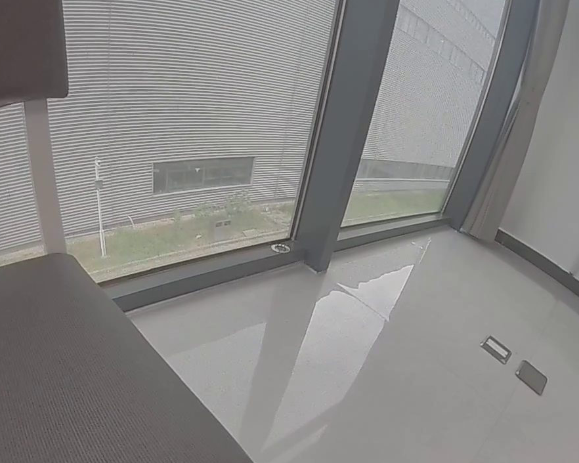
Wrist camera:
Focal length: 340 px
1. How far off is point (269, 303) from whoever took this picture?
About 106.4 centimetres.
2. How far off is point (418, 309) from whoever took this picture?
About 126.0 centimetres.
3. How far off is point (436, 360) from whoever took this picture?
About 100.3 centimetres.
